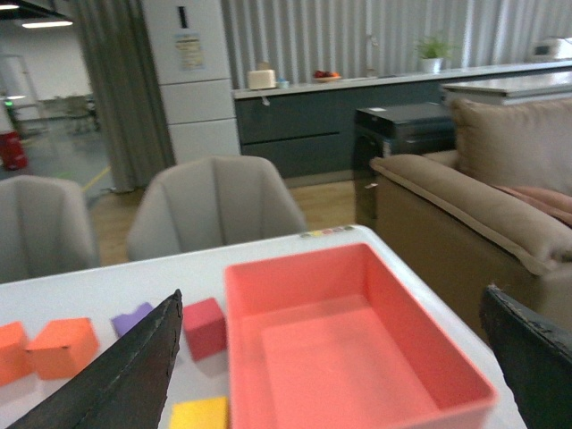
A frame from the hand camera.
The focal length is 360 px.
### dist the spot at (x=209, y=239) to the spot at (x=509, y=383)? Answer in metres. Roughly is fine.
1.03 metres

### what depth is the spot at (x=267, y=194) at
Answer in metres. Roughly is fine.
1.04 metres

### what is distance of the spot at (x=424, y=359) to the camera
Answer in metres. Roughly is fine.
0.45 metres

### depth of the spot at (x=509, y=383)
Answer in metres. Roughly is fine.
0.09 metres

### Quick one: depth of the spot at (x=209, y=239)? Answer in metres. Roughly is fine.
1.08 metres

